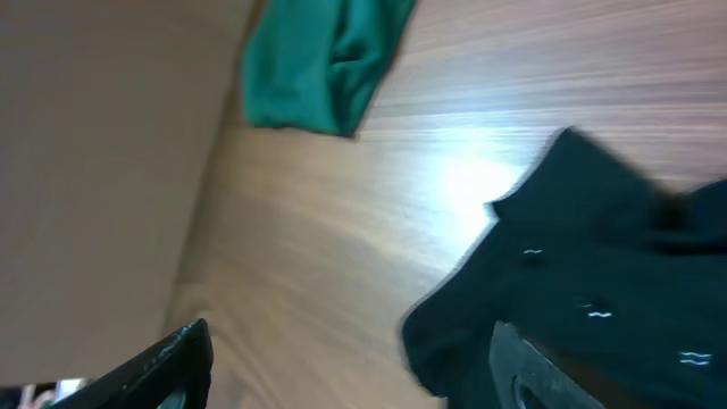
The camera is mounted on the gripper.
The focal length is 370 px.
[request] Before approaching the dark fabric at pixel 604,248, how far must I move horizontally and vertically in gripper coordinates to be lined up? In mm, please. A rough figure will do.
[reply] Right: 148 mm / down: 45 mm
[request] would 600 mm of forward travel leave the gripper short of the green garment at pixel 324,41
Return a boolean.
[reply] False
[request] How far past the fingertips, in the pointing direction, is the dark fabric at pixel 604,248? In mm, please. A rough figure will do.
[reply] Roughly 119 mm
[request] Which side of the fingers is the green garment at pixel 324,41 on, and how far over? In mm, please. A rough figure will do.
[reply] Left: 43 mm
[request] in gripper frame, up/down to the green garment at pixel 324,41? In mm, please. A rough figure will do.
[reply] Up: 66 mm
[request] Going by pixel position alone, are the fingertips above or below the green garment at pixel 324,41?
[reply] Below
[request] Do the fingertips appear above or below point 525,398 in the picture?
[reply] Above
